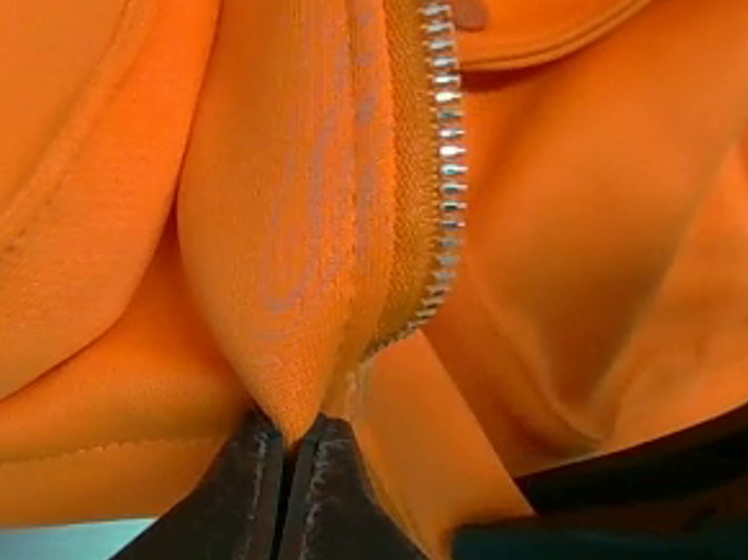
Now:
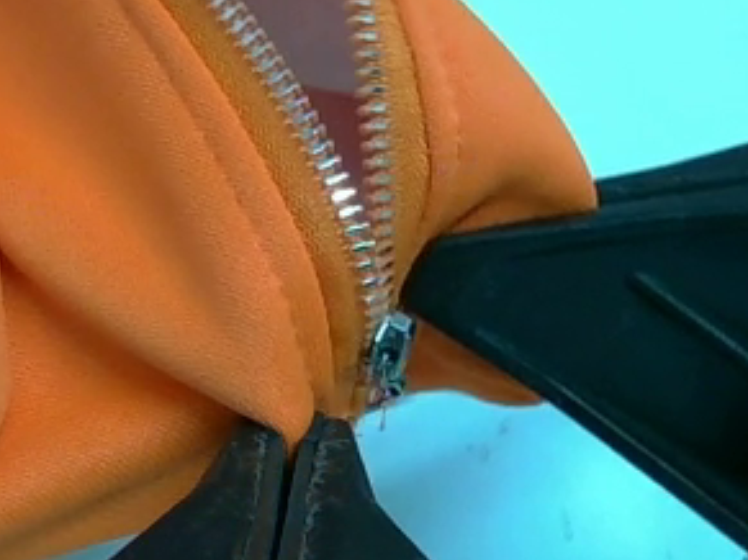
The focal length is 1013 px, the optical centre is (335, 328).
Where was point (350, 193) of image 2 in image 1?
moved
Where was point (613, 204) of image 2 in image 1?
moved
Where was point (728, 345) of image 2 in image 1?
moved
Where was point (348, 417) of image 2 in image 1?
on the gripper
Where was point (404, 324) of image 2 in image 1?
moved
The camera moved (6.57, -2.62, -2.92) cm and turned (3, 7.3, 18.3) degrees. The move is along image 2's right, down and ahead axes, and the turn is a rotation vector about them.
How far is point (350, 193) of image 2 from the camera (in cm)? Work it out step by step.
In image 1: it moved, so can't triangulate
Depth ≈ 13.9 cm
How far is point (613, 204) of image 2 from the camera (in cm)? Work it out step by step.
In image 1: it moved, so can't triangulate
Depth ≈ 15.9 cm
